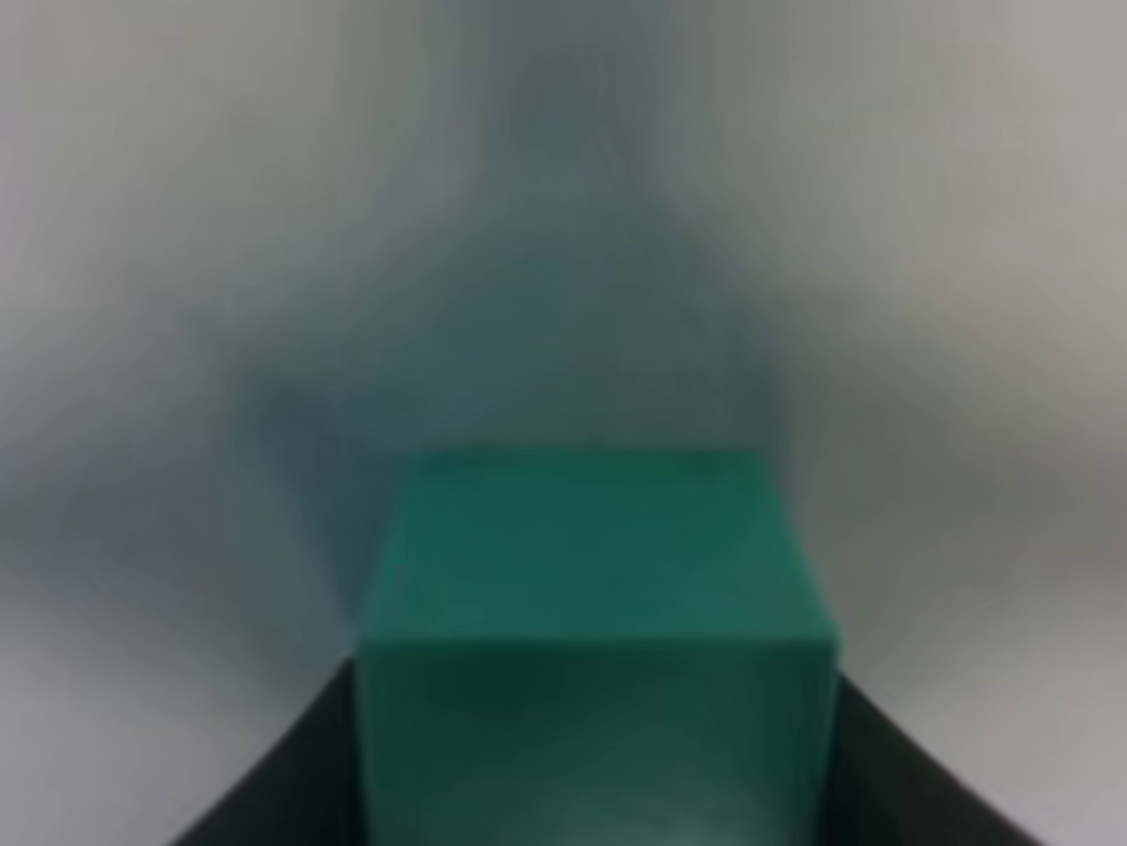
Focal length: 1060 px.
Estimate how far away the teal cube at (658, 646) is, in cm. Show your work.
True size ≈ 4.2 cm
Opposite edges: (360, 646), (835, 646)
Apparent size = 835 - 360 = 475 px
Depth = focal length × true size / apparent size = 1060 × 4.2 / 475 = 9.4 cm
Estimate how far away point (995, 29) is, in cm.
11.1
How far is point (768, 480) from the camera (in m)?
0.124
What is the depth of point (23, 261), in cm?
11.8
